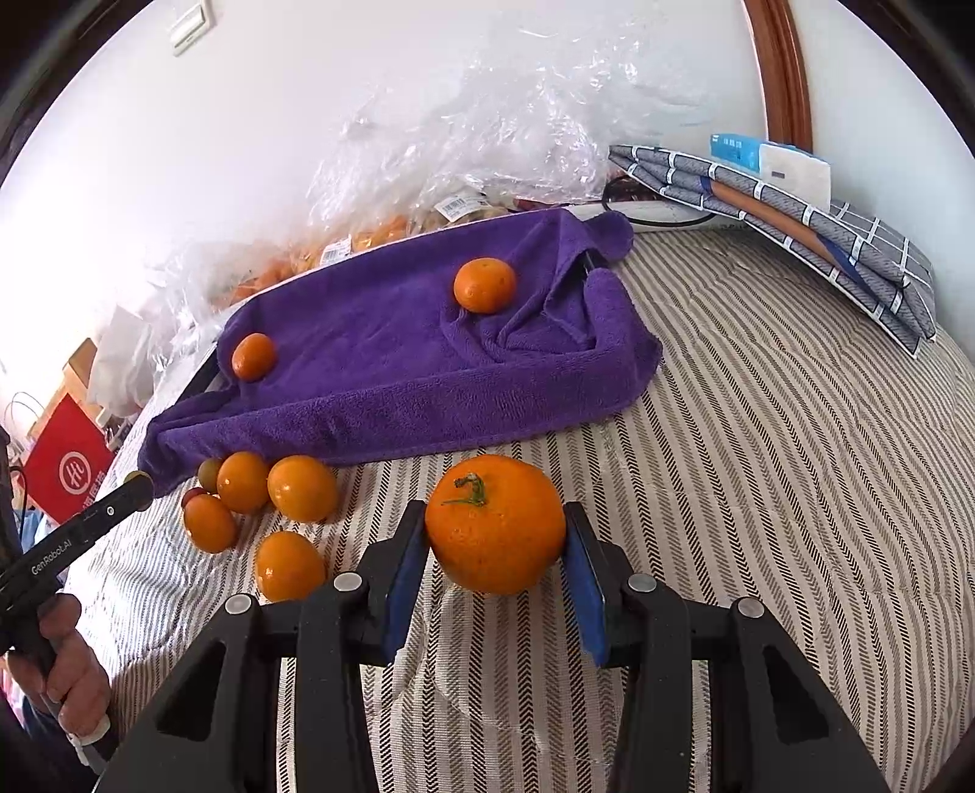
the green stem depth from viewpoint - 10 cm
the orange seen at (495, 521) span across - 4 cm
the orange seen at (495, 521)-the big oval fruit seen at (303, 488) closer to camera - the orange
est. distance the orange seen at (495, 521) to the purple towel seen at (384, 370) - 15 cm
